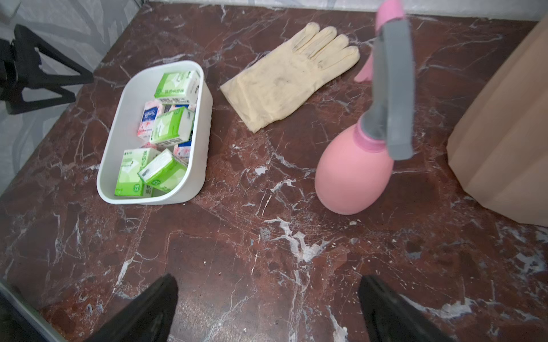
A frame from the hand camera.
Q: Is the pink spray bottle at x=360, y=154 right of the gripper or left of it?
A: right
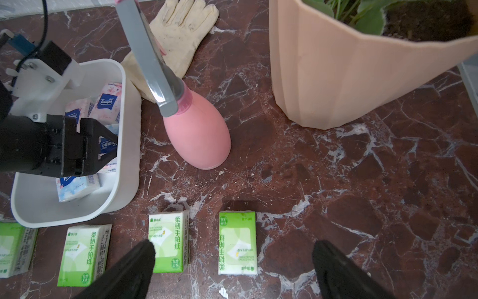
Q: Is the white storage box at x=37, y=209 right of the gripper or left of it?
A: left
